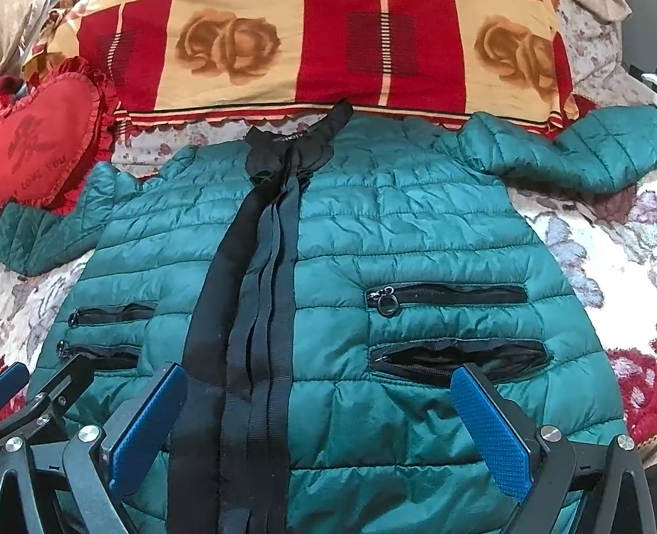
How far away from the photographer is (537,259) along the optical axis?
0.194 metres

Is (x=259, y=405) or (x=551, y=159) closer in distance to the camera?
(x=259, y=405)

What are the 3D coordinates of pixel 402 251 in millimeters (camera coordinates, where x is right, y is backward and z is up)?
(52, -216, 11)

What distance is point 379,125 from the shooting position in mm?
423

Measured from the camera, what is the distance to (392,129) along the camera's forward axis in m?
0.412

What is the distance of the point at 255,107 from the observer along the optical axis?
458 mm

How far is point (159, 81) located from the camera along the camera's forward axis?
44.8cm

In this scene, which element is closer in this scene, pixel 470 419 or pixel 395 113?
pixel 470 419

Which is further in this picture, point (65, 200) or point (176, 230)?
point (65, 200)

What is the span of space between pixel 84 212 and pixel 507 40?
730 mm

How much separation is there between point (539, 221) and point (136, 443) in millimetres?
348

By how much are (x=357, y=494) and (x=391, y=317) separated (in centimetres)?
10.3

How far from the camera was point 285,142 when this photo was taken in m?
0.425

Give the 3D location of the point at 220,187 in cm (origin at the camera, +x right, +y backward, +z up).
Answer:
(-12.1, -33.3, 9.1)

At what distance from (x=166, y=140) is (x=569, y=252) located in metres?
0.623

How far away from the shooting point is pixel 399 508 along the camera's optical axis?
0.120 meters

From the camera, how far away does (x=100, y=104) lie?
45.9cm

